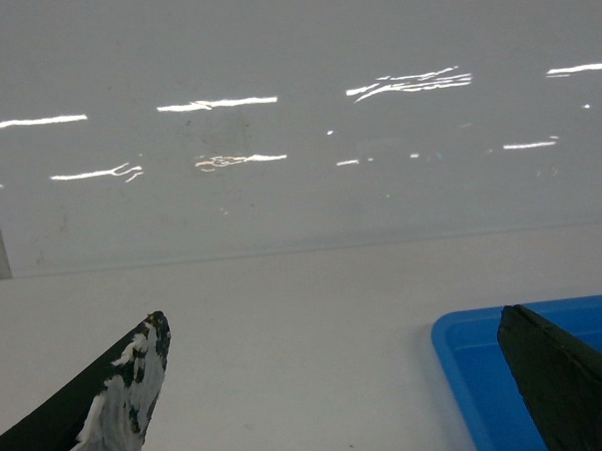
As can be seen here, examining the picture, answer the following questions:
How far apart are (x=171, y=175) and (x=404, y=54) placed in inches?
13.57

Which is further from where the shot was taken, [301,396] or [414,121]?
[414,121]

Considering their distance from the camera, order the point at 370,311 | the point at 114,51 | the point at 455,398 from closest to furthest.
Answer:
1. the point at 455,398
2. the point at 370,311
3. the point at 114,51

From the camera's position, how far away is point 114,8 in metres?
0.499

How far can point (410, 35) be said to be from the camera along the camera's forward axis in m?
0.513

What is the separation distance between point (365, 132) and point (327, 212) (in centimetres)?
11.9

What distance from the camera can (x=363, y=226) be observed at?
1.882 feet

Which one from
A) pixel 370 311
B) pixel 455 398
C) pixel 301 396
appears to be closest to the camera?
pixel 455 398

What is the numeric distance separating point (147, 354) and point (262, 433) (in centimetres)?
30.4

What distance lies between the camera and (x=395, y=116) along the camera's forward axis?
0.539 m

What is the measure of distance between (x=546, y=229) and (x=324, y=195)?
1.011 ft

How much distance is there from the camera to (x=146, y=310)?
0.487 meters

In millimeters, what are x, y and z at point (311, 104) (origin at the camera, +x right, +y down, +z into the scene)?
(14, -158, 531)

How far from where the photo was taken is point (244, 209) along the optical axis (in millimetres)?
564

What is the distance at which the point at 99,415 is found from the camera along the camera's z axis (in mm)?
69

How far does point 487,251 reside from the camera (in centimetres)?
52.5

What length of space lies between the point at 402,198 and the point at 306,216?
0.136 m

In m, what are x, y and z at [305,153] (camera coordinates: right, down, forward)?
(0.007, -0.097, 0.547)

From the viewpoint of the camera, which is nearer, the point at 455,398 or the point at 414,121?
the point at 455,398

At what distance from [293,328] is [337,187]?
0.211m

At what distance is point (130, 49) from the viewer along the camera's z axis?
20.14 inches

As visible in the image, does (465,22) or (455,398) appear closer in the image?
(455,398)

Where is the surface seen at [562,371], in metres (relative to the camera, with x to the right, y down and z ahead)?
(0.051, 0.029, 0.078)
